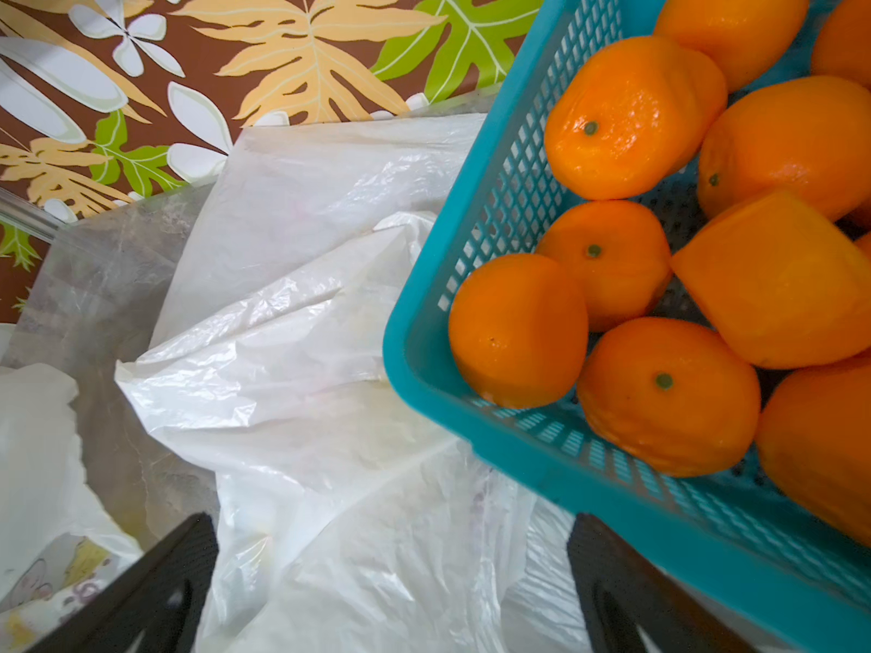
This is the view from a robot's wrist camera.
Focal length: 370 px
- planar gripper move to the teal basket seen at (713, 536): Right 0.10 m and down 0.02 m
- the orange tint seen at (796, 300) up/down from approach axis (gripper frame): Up 0.03 m
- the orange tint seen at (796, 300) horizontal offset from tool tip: Right 0.16 m
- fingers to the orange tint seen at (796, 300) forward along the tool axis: 0.07 m
